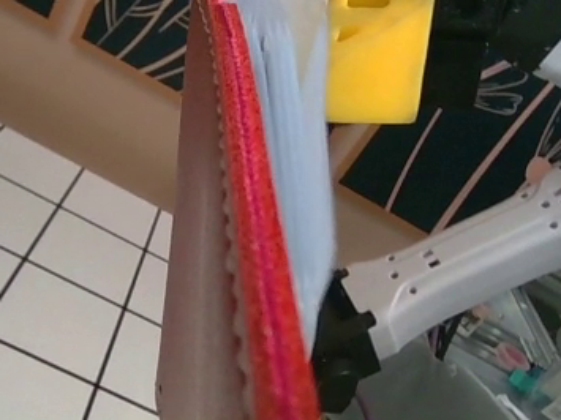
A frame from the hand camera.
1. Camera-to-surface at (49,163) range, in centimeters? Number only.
67.5
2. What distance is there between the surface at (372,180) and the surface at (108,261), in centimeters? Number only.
34.6
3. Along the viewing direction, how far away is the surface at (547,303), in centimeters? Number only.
127.3
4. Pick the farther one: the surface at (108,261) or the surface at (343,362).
surface at (108,261)
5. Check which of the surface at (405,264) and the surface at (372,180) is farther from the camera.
surface at (372,180)
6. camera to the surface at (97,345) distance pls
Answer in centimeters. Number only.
50.5
